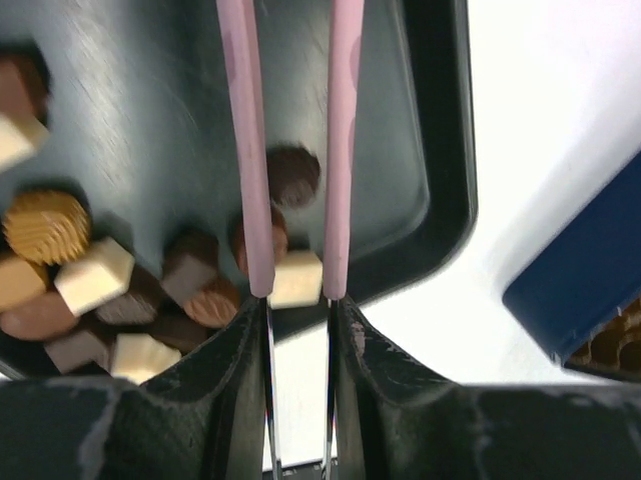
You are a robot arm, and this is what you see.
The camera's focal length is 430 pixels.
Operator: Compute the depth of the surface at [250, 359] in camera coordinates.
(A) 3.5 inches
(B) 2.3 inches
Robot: A
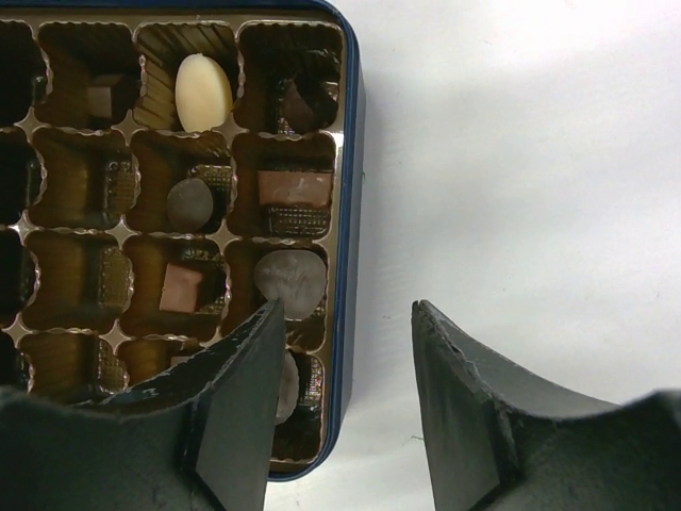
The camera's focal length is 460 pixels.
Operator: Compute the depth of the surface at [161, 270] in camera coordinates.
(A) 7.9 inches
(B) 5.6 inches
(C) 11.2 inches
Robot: A
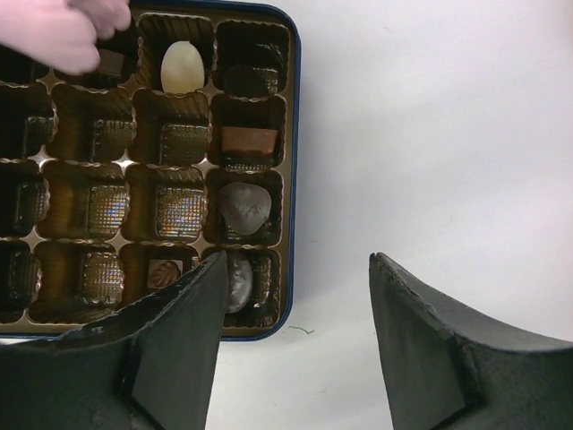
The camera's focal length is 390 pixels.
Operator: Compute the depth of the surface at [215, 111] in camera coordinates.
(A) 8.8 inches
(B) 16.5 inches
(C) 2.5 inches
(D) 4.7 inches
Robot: A
